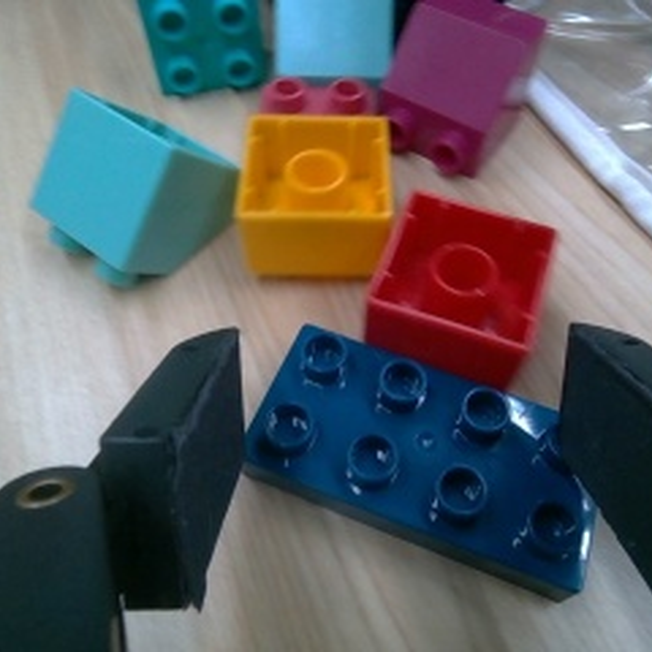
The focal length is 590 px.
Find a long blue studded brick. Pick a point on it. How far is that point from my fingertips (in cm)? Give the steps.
Where the fingertips would meet: at (401, 360), depth ≈ 11.2 cm
Long blue studded brick: at (400, 444), depth ≈ 11.0 cm
Forward = object depth - fingertip depth = 11.0 - 11.2 = -0.2 cm
Right of the fingertips ≈ 0.0 cm
Down from the fingertips ≈ 1.6 cm
Distance = √(forward² + right² + down²) = √((-0.2)² + 0.0² + 1.6²) = 1.6 cm
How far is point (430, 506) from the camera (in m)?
0.104
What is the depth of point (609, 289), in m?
0.142
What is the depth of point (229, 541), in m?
0.107
